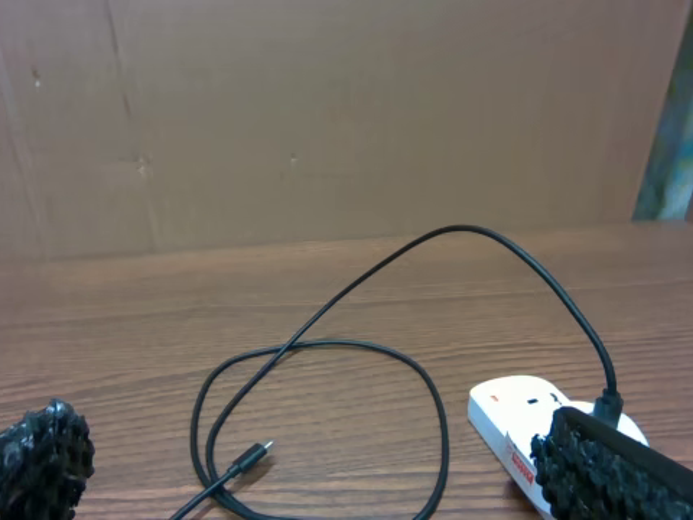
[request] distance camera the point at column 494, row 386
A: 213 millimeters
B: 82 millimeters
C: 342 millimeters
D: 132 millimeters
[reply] C
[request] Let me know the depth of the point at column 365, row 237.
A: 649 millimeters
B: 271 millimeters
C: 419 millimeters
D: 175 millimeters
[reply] A
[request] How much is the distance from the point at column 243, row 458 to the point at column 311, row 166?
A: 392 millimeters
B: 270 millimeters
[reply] A
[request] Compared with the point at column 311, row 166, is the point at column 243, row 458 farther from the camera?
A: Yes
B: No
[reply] B
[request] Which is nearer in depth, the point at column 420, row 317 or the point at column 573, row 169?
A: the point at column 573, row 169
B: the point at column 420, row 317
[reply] B
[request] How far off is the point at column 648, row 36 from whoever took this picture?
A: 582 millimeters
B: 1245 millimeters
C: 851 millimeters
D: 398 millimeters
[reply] A
